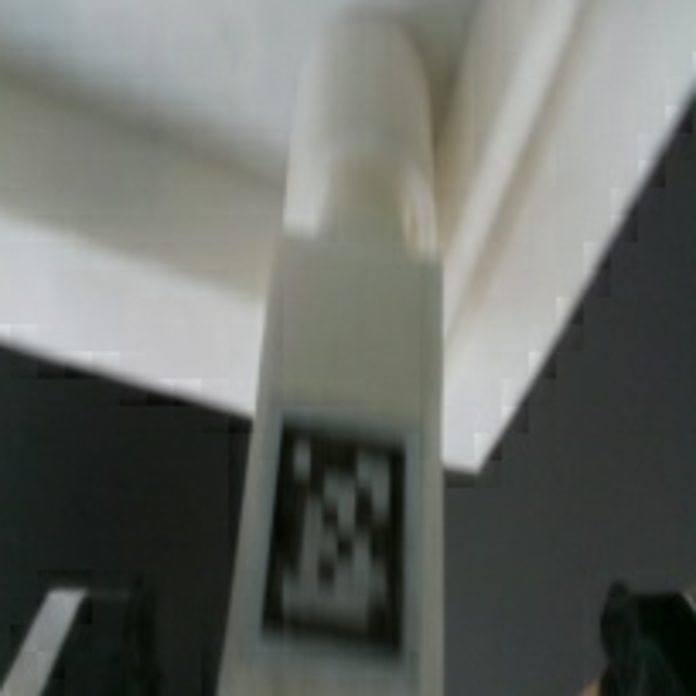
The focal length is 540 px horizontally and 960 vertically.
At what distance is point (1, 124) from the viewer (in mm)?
123

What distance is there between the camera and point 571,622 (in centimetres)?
26.3

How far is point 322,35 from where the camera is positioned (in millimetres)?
121

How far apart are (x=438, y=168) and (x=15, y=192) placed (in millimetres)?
96

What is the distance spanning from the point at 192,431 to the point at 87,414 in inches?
1.47

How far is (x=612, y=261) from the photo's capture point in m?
0.156

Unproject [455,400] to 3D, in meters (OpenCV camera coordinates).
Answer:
(0.028, 0.008, 0.142)

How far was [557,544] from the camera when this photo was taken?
230 mm

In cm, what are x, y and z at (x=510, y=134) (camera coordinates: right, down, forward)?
(3.1, -2.3, 10.2)

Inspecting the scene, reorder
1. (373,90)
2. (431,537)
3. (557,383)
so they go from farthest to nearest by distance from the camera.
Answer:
(557,383) → (373,90) → (431,537)

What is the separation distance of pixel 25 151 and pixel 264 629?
0.295 ft

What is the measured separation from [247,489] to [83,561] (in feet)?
0.644

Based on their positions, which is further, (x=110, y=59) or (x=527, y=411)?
(x=527, y=411)

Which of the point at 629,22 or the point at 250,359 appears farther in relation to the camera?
the point at 250,359

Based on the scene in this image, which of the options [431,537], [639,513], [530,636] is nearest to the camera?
[431,537]

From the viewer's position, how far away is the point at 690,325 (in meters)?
0.168

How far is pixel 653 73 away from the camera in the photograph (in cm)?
9.5

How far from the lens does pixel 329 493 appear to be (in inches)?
3.29

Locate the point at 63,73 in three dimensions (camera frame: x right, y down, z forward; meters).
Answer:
(-0.067, -0.037, 0.127)

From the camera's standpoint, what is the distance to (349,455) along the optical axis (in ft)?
0.280

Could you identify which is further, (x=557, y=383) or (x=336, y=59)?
(x=557, y=383)

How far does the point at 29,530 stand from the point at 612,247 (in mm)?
235
